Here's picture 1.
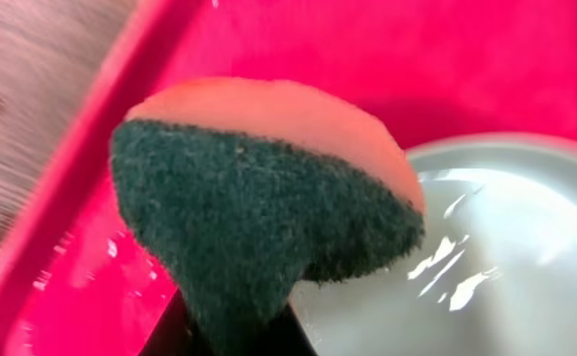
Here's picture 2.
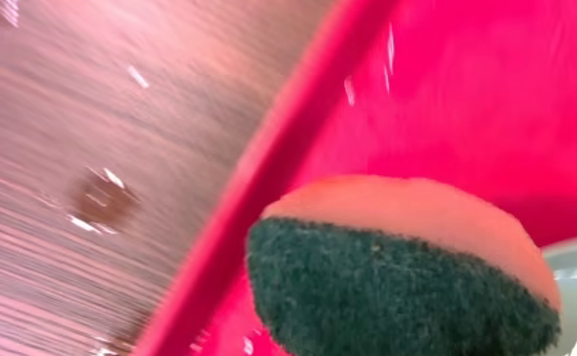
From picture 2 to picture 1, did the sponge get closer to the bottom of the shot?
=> No
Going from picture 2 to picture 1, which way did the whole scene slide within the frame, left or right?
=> Left
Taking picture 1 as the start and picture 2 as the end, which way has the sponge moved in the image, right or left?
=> Right
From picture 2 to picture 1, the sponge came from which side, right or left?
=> Right
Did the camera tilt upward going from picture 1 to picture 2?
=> Yes
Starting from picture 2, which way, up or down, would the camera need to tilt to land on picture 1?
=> Down
